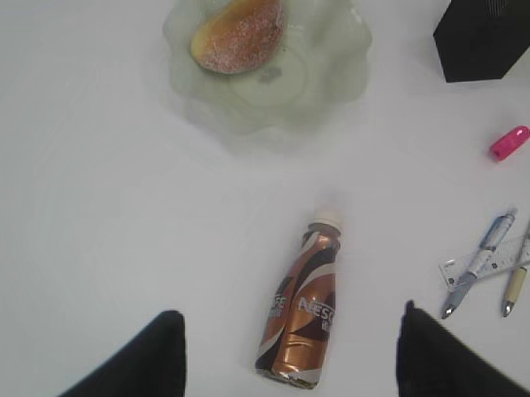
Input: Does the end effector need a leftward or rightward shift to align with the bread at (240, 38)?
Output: left
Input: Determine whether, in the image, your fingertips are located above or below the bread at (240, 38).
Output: below
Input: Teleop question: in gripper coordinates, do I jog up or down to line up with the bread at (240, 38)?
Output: up
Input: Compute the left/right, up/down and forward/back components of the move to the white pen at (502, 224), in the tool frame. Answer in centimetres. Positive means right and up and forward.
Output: (+22.5, -11.5, +37.1)
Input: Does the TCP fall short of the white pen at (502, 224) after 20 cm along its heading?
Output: yes
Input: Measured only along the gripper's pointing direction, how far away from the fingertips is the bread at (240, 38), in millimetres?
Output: 426
